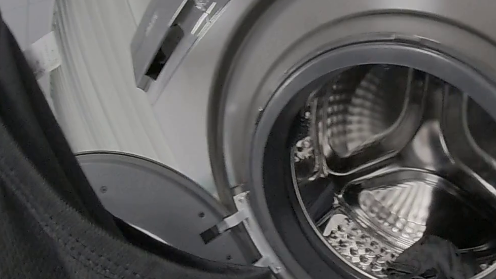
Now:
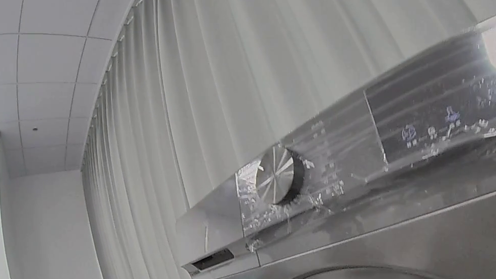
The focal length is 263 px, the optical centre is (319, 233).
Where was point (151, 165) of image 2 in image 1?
[116, 53]
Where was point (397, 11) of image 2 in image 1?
out of view
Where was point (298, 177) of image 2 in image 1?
out of view
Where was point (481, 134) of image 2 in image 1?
out of view
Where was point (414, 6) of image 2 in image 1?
out of view
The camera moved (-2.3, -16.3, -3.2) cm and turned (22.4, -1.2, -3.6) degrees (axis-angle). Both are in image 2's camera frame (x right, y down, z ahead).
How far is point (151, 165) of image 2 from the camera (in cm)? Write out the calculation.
Same point in image 1: (116, 53)
Lens distortion: too large to triangulate
Depth ≈ 134.9 cm
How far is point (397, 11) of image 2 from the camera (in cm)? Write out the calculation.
Same point in image 1: out of view, so can't triangulate
Depth ≈ 54.2 cm
